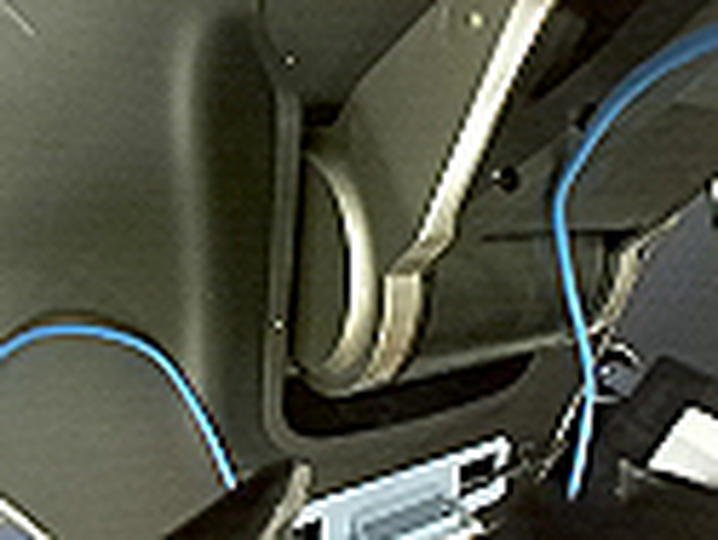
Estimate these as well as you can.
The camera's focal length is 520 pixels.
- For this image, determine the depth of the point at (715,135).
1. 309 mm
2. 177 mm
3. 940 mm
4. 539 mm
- 2
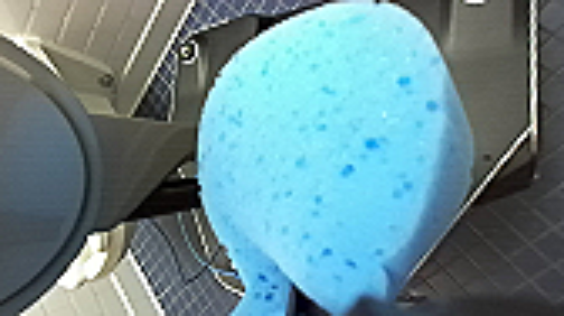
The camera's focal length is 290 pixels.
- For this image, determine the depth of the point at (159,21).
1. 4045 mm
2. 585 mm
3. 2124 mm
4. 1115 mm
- 4
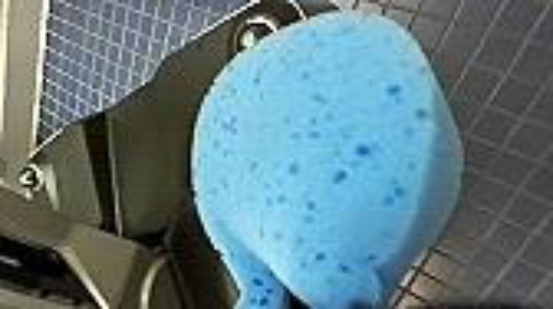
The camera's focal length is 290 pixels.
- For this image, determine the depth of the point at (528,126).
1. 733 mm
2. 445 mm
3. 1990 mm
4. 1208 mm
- 2
